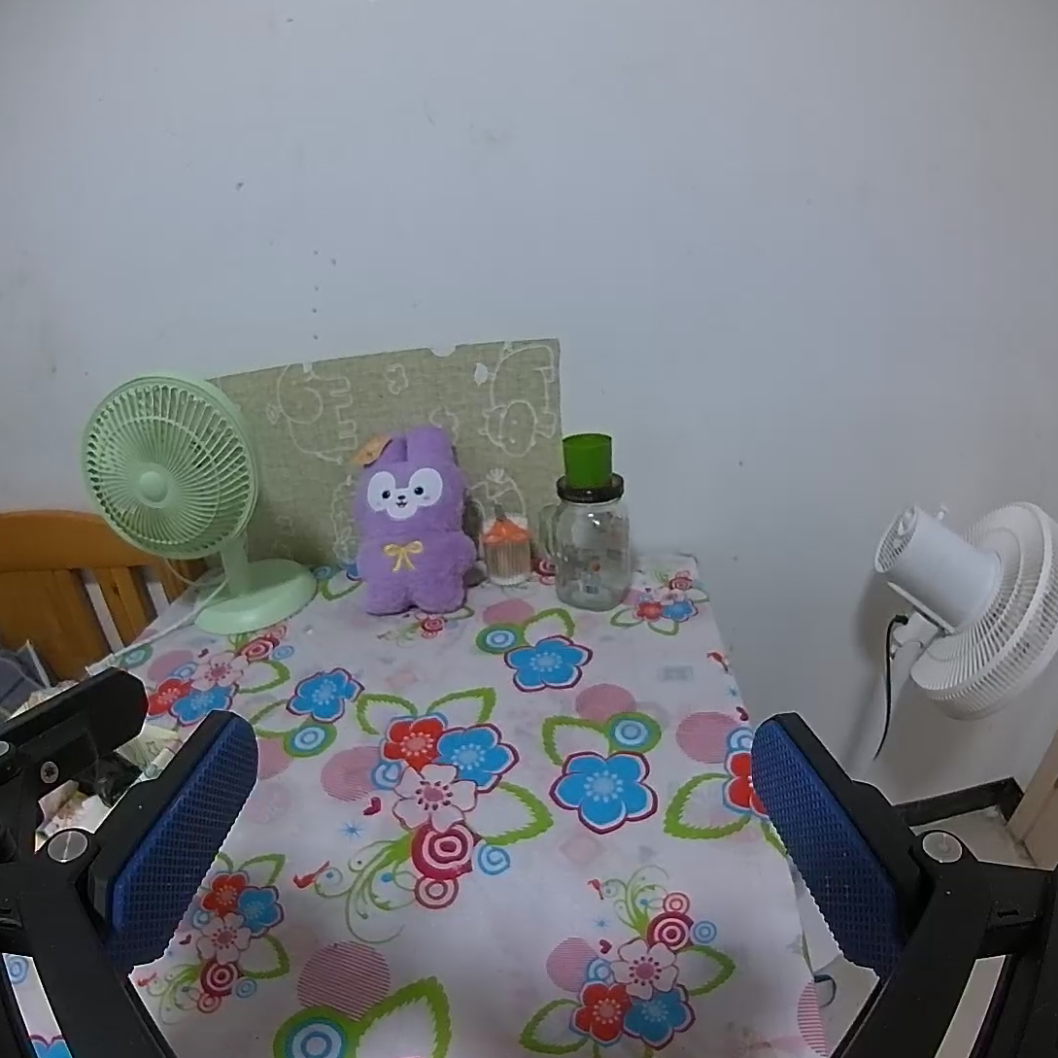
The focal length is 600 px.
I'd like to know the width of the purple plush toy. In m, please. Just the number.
0.125
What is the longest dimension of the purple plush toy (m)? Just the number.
0.217
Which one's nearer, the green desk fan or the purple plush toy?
green desk fan
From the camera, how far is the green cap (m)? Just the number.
0.603
